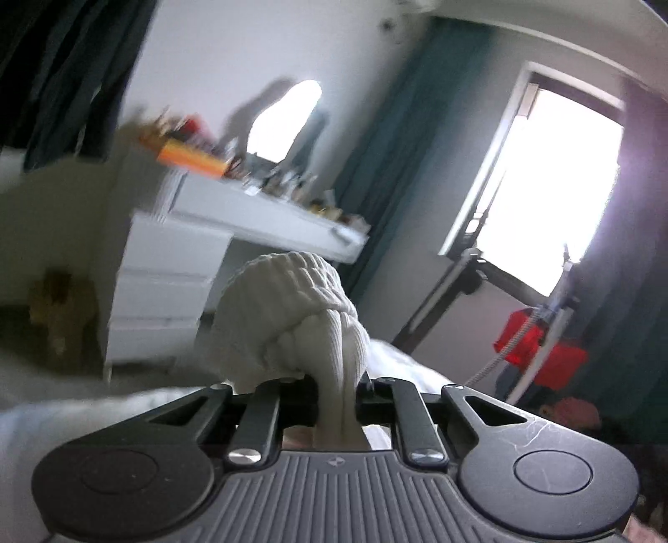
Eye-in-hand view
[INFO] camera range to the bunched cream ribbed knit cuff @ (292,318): 10.6 cm
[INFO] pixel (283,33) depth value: 107.4 cm
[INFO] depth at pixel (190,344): 111.0 cm
